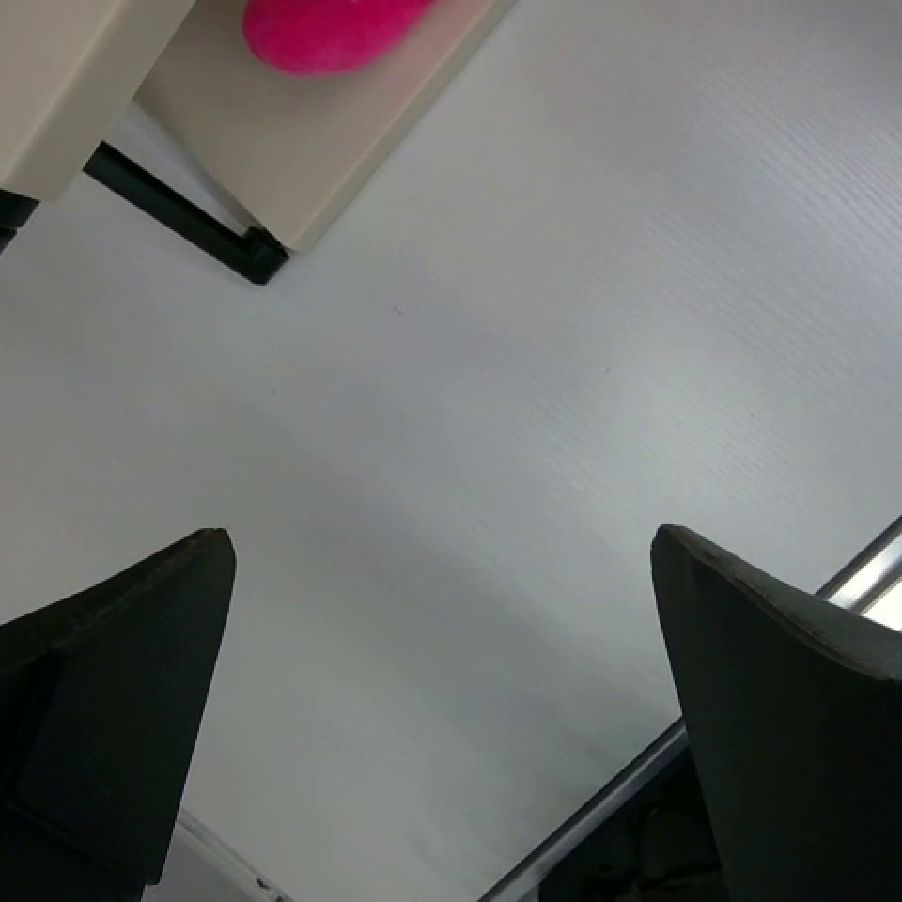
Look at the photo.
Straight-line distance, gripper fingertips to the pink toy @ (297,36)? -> The gap from the gripper tips to the pink toy @ (297,36) is around 0.241 m.
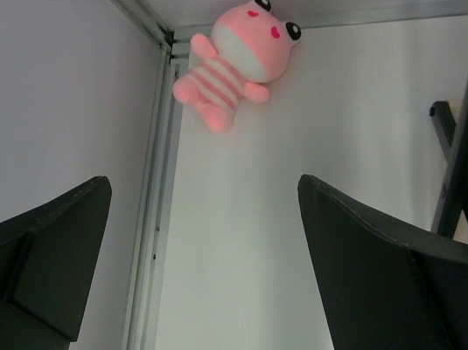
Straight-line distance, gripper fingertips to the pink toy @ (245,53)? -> The gap from the gripper tips to the pink toy @ (245,53) is around 0.343 m.
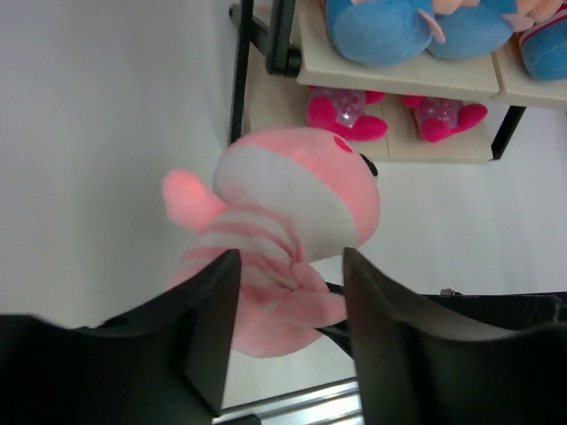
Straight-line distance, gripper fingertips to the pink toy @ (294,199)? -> The gap from the gripper tips to the pink toy @ (294,199) is around 0.063 m.
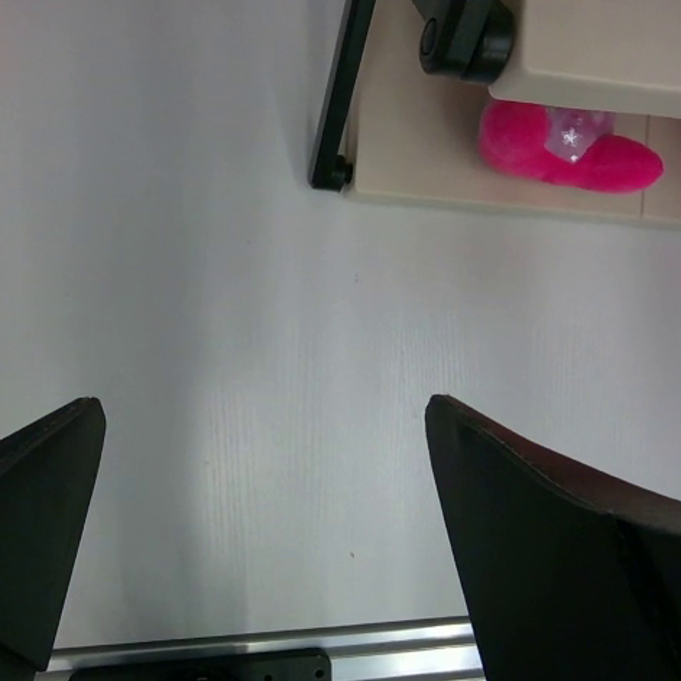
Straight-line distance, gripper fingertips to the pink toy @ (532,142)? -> The gap from the gripper tips to the pink toy @ (532,142) is around 0.298 m.
